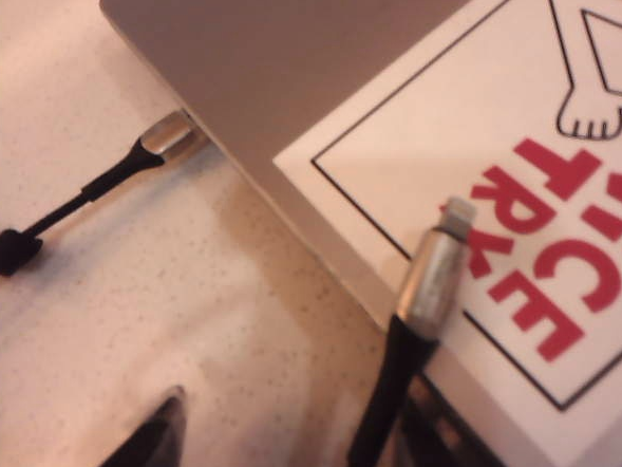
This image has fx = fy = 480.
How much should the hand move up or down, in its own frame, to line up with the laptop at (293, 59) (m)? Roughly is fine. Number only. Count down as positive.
-0.05

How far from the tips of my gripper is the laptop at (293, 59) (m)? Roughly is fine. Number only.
0.10

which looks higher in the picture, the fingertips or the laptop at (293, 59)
the laptop at (293, 59)

